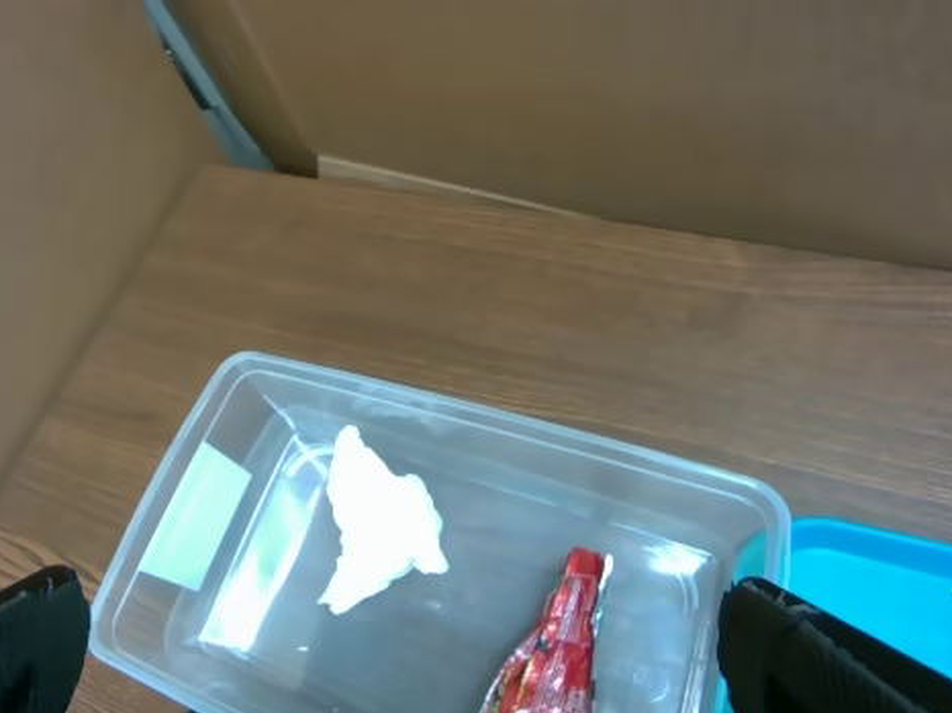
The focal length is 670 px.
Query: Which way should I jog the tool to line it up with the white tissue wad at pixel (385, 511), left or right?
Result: Left
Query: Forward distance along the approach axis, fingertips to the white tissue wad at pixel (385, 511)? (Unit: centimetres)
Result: 24.6 cm
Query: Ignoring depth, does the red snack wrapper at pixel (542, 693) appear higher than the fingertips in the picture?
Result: No
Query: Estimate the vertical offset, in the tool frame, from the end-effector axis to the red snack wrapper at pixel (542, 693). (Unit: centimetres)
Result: 23.2 cm down
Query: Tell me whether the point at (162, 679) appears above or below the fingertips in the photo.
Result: Below
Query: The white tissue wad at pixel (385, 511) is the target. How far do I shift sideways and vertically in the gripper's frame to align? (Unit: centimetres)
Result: 1.2 cm left and 17.6 cm down
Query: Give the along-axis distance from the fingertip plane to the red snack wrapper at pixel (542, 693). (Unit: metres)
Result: 0.166 m
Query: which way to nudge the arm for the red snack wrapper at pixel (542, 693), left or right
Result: Right
